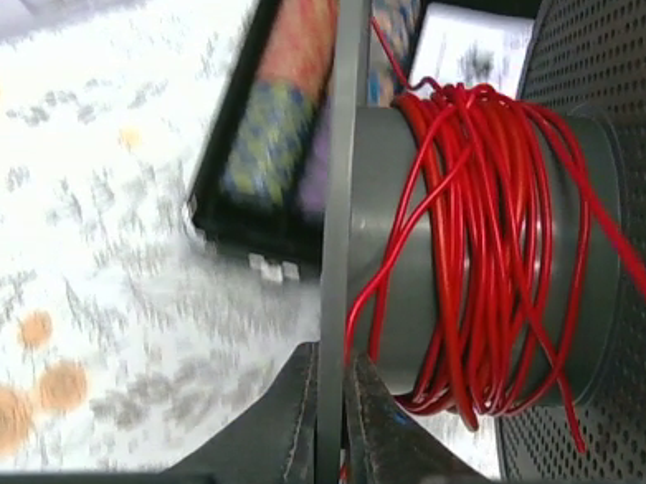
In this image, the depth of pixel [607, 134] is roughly 16.3 centimeters.
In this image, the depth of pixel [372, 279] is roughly 14.8 centimeters.
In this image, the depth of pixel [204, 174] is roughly 37.2 centimeters.
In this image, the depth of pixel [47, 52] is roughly 44.4 centimeters.
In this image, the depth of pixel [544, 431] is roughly 17.5 centimeters.
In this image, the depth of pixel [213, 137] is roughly 38.0 centimeters.
